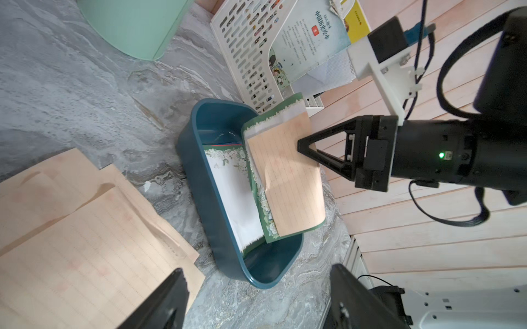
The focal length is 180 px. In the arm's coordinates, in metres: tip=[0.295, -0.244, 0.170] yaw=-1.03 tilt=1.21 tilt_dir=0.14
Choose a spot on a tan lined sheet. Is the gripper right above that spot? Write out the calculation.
Tan lined sheet: at (289, 173)
Going straight down, the gripper lands at: (148, 283)
Gap right in the image ≈ 0.100 m
Gap up in the image ≈ 0.116 m
Image right, in the arm's axes = (cos(yaw), sin(yaw)) = (cos(-1.03), sin(-1.03)) = (0.515, -0.857)
Image up, in the arm's axes = (-sin(yaw), cos(yaw)) = (0.857, 0.515)
Move = gap right * image right + gap up * image up = 0.100 * (0.515, -0.857) + 0.116 * (0.857, 0.515) = (0.151, -0.026) m
Target = tip + move = (0.295, -0.244) + (0.151, -0.026) = (0.446, -0.270) m
Distance to move = sqrt(0.151^2 + (-0.026)^2) = 0.153 m
Lined up (within 0.02 m)? 0.153 >= 0.02, so no
